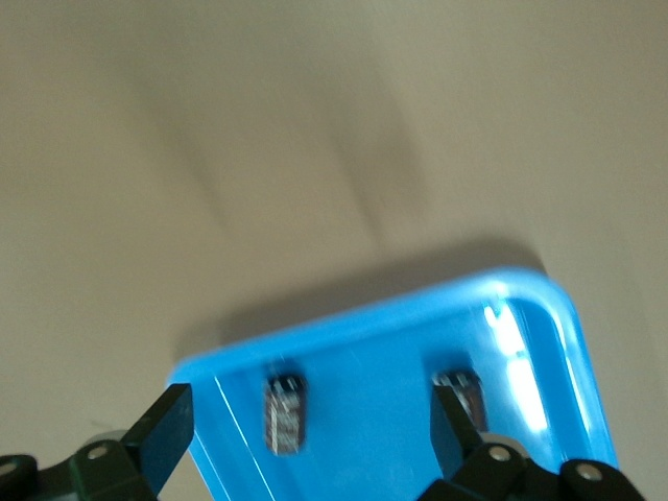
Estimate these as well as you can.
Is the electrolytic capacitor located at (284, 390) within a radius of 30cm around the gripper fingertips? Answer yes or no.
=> yes
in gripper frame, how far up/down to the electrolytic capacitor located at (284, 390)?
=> down 3.5cm
